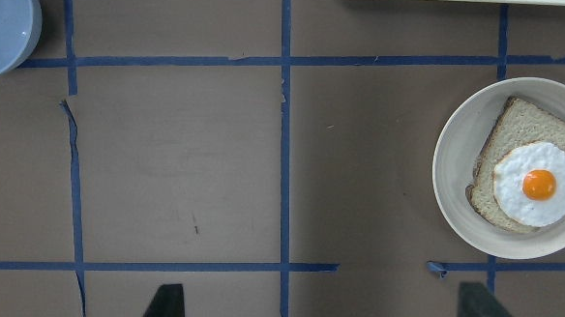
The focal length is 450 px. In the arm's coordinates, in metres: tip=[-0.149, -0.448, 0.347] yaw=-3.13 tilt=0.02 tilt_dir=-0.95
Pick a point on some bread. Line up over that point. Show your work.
Bread: pixel (523, 123)
Going straight down, the gripper lands at: (297, 156)
Error right in the image ≈ 0.246 m
Error up in the image ≈ 0.038 m
Image right, in the arm's axes = (cos(yaw), sin(yaw)) = (cos(-3.13), sin(-3.13)) = (-1.000, -0.012)
Image up, in the arm's axes = (-sin(yaw), cos(yaw)) = (0.012, -1.000)
Move = error right × image right + error up × image up = 0.246 × (-1.000, -0.012) + 0.038 × (0.012, -1.000) = (-0.246, -0.041) m
Target = tip + move = (-0.149, -0.448) + (-0.246, -0.041) = (-0.395, -0.489) m
Distance to move = √((-0.246)² + (-0.041)²) = 0.249 m
Lined up to begin with (within 0.02 m)? 0.249 ≥ 0.02, so no
